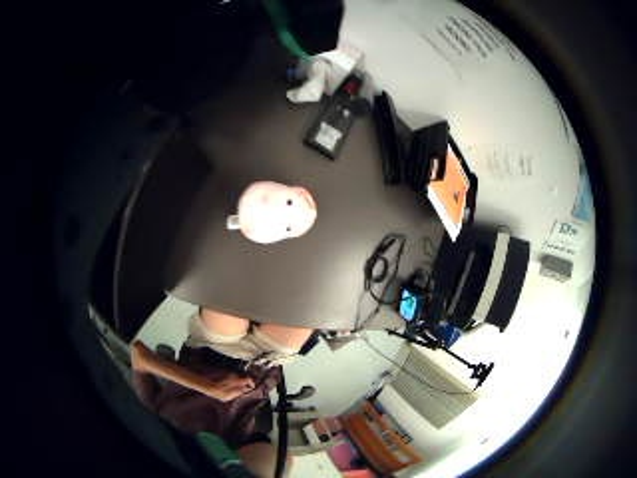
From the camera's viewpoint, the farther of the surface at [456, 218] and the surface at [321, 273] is the surface at [456, 218].
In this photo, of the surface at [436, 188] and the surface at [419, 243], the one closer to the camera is the surface at [436, 188].
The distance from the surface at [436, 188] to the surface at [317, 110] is 15.0 in.
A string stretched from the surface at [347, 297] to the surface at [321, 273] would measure 4.9 in.
